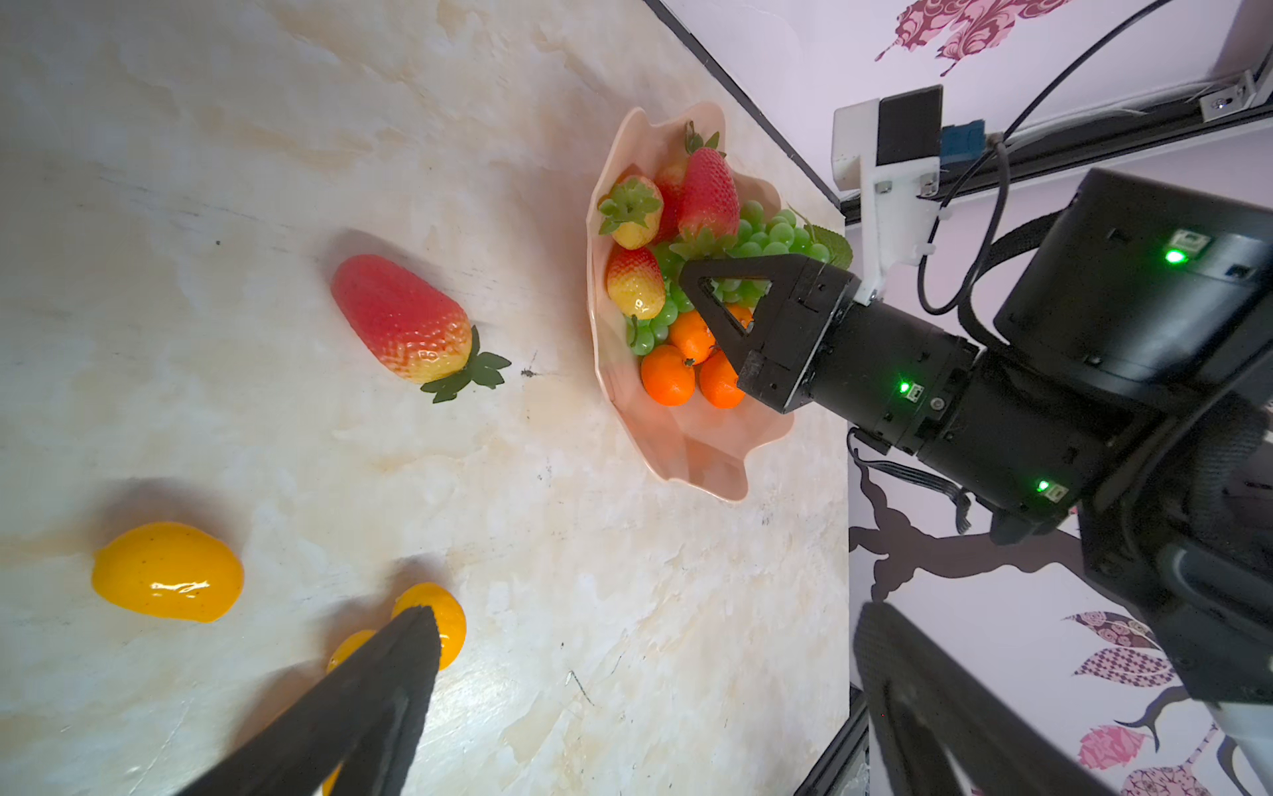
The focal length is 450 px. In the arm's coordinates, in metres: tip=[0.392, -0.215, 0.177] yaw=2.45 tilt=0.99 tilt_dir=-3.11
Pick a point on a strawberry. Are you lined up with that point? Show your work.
Strawberry: pixel (413, 327)
Where the gripper would land if lowered straight down: (375, 532)
Gap right in the image ≈ -0.001 m
Gap up in the image ≈ 0.084 m
Image right, in the arm's axes = (cos(yaw), sin(yaw)) = (cos(2.45), sin(2.45)) = (-0.770, 0.638)
Image up, in the arm's axes = (-sin(yaw), cos(yaw)) = (-0.638, -0.770)
Move = gap right * image right + gap up * image up = -0.001 * (-0.770, 0.638) + 0.084 * (-0.638, -0.770) = (-0.053, -0.065) m
Goal = tip + move = (0.392, -0.215) + (-0.053, -0.065) = (0.339, -0.280) m
Length of the move = sqrt((-0.053)^2 + (-0.065)^2) = 0.084 m
Lined up (within 0.02 m)? 0.084 >= 0.02, so no
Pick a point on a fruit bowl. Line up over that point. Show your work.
Fruit bowl: pixel (696, 440)
Where the gripper would land if lowered straight down: (375, 532)
Gap right in the image ≈ 0.207 m
Gap up in the image ≈ 0.037 m
Image right, in the arm's axes = (cos(yaw), sin(yaw)) = (cos(2.45), sin(2.45)) = (-0.770, 0.638)
Image up, in the arm's axes = (-sin(yaw), cos(yaw)) = (-0.638, -0.770)
Move = gap right * image right + gap up * image up = 0.207 * (-0.770, 0.638) + 0.037 * (-0.638, -0.770) = (-0.183, 0.104) m
Goal = tip + move = (0.392, -0.215) + (-0.183, 0.104) = (0.209, -0.111) m
Length of the move = sqrt((-0.183)^2 + 0.104^2) = 0.210 m
Lined up before moving (within 0.02 m)? 0.210 >= 0.02, so no
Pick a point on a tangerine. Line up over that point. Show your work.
Tangerine: pixel (665, 366)
Where the gripper would land if lowered straight down: (375, 532)
Gap right in the image ≈ 0.166 m
Gap up in the image ≈ 0.086 m
Image right, in the arm's axes = (cos(yaw), sin(yaw)) = (cos(2.45), sin(2.45)) = (-0.770, 0.638)
Image up, in the arm's axes = (-sin(yaw), cos(yaw)) = (-0.638, -0.770)
Move = gap right * image right + gap up * image up = 0.166 * (-0.770, 0.638) + 0.086 * (-0.638, -0.770) = (-0.183, 0.040) m
Goal = tip + move = (0.392, -0.215) + (-0.183, 0.040) = (0.209, -0.175) m
Length of the move = sqrt((-0.183)^2 + 0.040^2) = 0.187 m
Lined up before moving (within 0.02 m)? 0.187 >= 0.02, so no
